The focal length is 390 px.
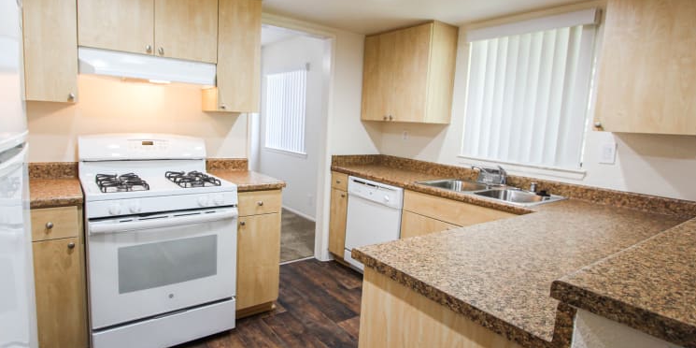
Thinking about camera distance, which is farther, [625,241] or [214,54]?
[214,54]

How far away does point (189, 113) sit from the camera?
109 inches

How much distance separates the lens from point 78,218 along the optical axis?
1958mm

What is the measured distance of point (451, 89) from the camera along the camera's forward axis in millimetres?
3218

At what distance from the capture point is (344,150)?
3666 millimetres

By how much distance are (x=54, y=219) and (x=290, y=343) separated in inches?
55.7

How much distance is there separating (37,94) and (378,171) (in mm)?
2356

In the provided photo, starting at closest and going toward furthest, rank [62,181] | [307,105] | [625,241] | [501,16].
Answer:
1. [625,241]
2. [62,181]
3. [501,16]
4. [307,105]

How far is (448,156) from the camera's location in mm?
3299

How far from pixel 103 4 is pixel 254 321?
6.88 feet

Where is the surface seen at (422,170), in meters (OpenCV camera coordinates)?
(0.68, -0.03, 3.49)

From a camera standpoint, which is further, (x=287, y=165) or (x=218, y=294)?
(x=287, y=165)

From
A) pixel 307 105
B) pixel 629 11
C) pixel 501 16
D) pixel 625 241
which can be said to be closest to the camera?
pixel 625 241

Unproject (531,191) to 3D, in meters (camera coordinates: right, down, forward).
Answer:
(1.28, 0.12, 2.69)

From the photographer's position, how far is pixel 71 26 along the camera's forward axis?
2.08 m

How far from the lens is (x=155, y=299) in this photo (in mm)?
2102

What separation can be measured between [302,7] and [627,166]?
2392mm

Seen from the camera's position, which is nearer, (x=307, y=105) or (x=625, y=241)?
(x=625, y=241)

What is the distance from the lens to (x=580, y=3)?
243 centimetres

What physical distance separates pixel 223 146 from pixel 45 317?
1.48 meters

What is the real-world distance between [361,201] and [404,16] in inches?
59.7

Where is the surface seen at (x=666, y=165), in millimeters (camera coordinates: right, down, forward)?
(1772, -50, 2136)

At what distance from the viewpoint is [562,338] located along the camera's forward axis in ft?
2.29
